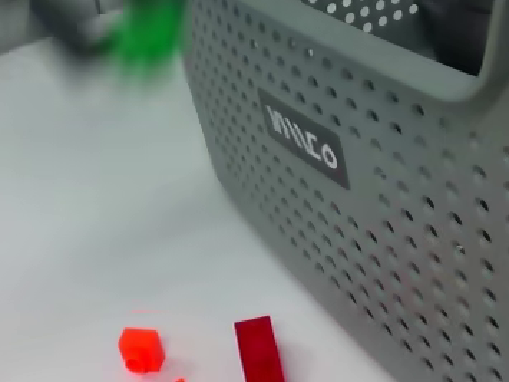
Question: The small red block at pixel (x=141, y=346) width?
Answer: 1.8 cm.

